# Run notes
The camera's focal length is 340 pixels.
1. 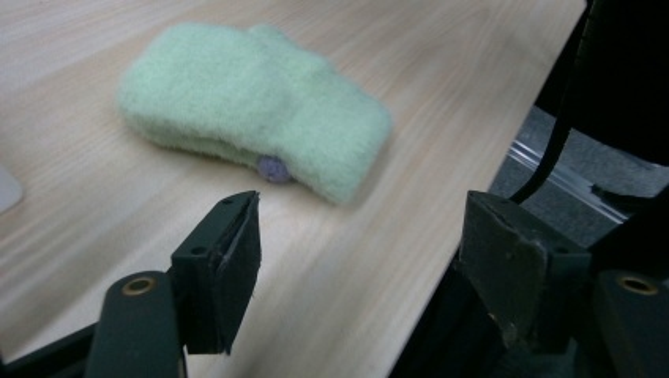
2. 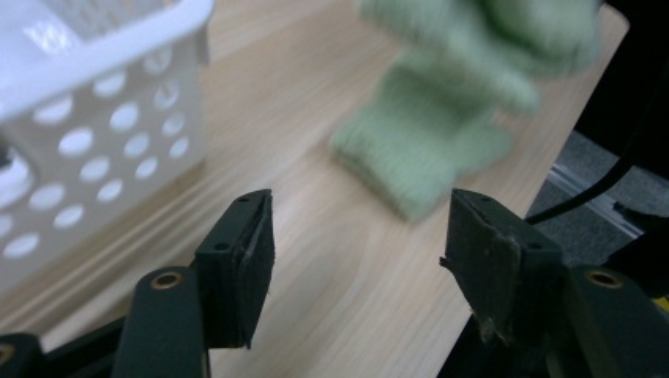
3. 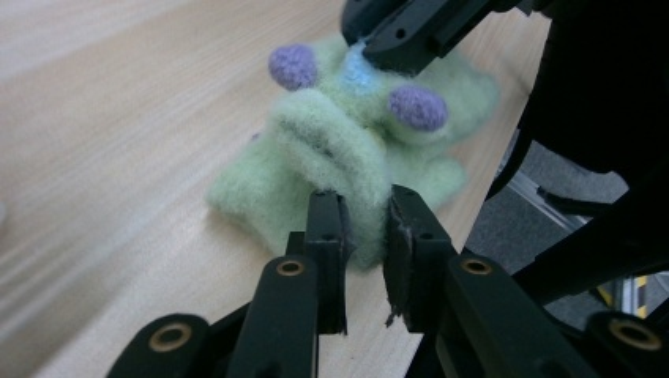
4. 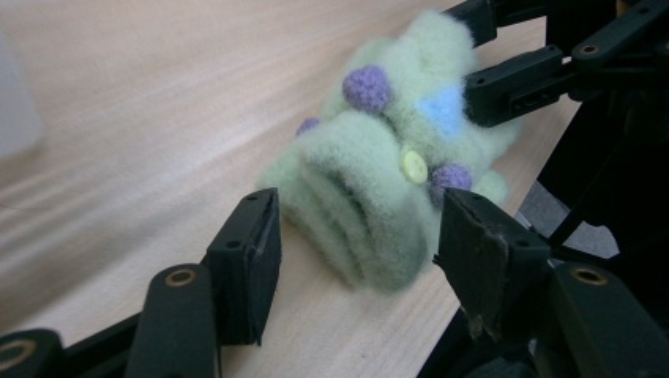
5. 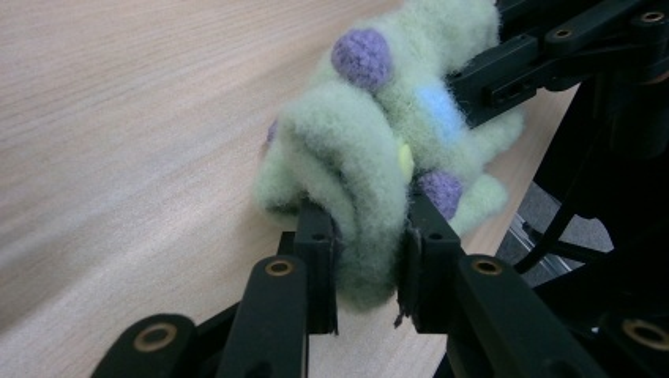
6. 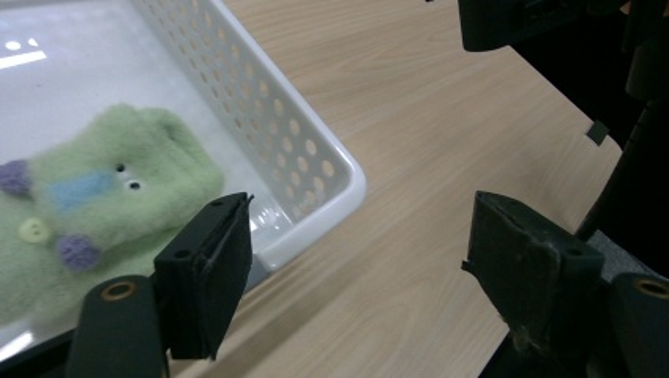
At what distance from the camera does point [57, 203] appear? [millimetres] 146 mm
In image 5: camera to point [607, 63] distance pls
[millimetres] 118 mm
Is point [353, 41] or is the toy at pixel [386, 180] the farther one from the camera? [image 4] Point [353, 41]
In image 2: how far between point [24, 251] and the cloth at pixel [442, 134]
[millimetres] 188 mm
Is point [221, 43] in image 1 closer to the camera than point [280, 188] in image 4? Nope
